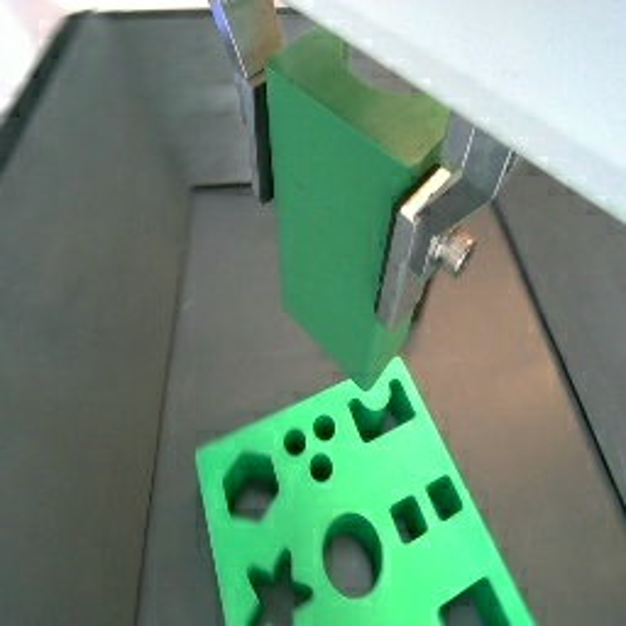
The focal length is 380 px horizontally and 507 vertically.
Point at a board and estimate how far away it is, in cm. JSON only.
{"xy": [299, 519], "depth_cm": 34.2}
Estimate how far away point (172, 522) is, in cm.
38.6
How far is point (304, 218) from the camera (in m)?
0.17
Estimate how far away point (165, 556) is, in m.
0.37
